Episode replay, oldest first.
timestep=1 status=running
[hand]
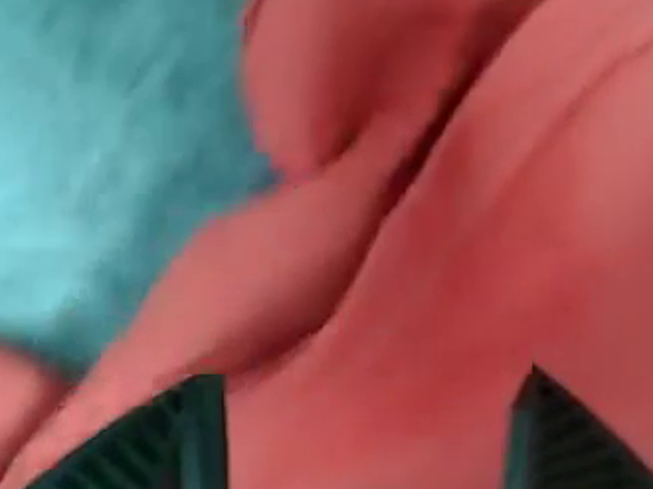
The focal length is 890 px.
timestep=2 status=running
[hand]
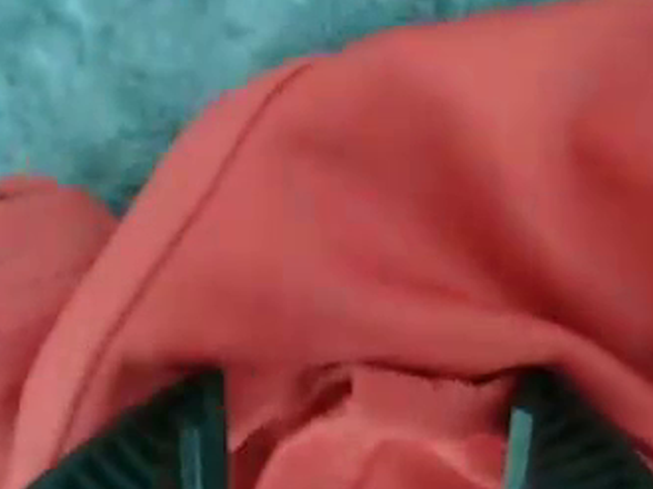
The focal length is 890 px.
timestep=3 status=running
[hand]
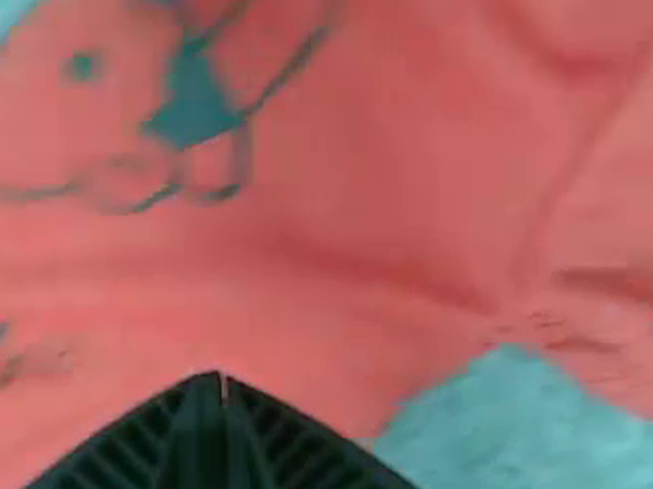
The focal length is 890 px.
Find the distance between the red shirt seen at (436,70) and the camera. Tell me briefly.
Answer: It's 22.4 cm away.
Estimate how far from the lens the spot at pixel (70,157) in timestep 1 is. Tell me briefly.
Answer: Estimated at 15.8 cm.
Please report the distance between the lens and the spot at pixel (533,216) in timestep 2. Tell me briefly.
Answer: That's 13.4 cm.
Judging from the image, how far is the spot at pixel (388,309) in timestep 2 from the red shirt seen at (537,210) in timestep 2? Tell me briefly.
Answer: approx 2.6 cm
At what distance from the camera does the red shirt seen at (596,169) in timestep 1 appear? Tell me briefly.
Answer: About 15.9 cm from the camera.
